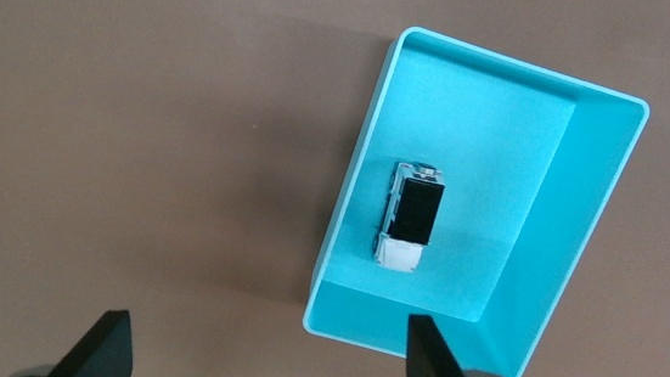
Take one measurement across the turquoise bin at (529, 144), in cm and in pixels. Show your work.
True span ≈ 24.2 cm
Edges: (347, 173), (581, 251)
Span in pixels = √((581 − 347)² + (251 − 173)²) = 247 px
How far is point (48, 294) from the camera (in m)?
0.592
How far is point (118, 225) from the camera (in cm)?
56.8
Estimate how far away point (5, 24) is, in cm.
51.4
